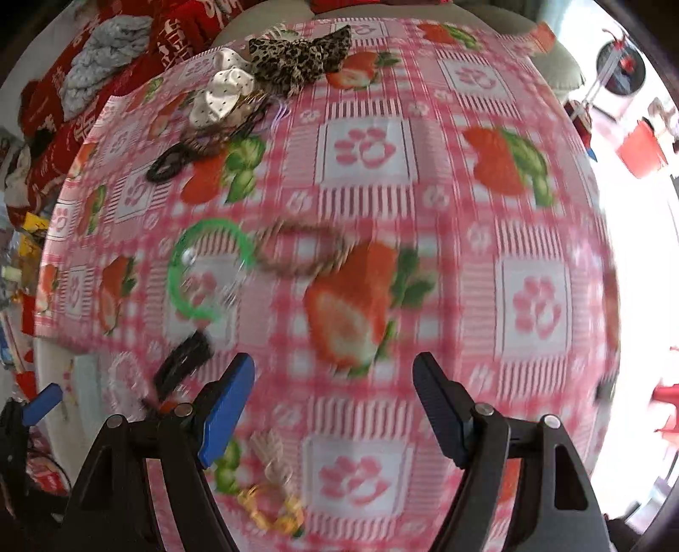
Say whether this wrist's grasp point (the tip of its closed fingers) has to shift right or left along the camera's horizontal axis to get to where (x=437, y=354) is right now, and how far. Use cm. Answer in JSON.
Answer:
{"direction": "right", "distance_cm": 6.9}

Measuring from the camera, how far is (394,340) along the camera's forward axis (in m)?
0.168

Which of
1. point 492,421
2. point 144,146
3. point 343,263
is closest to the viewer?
point 492,421

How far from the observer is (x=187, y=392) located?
18.4 centimetres

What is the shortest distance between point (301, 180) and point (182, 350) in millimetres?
170

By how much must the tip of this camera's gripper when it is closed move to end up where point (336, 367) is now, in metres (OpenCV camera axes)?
(0.001, 0.016, 0.041)

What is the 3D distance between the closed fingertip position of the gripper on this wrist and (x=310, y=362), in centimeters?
4.9

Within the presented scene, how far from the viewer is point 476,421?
6.4 cm

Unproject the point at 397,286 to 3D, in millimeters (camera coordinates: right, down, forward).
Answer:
(43, -2, 173)

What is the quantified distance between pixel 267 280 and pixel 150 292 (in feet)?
0.419

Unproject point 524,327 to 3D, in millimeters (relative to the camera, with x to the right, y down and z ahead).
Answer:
(141, 28, 154)

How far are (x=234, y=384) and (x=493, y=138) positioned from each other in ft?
0.897

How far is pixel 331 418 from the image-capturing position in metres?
0.165

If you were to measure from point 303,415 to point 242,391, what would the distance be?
3.48 inches

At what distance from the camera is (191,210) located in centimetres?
21.2

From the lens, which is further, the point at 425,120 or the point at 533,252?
the point at 425,120

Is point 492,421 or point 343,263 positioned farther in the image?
point 343,263

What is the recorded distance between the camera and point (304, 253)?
0.615 ft

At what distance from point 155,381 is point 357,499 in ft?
0.654

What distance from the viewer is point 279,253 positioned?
19.1cm

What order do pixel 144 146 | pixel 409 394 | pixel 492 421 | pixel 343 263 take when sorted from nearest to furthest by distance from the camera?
pixel 492 421, pixel 409 394, pixel 343 263, pixel 144 146

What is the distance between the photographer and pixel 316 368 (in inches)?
6.79

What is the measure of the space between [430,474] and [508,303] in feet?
0.451

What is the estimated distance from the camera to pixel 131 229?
0.225 metres

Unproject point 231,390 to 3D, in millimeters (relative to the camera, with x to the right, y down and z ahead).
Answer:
(-37, 37, 85)

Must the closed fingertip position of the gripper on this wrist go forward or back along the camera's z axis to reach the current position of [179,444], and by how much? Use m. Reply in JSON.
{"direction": "back", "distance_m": 0.075}
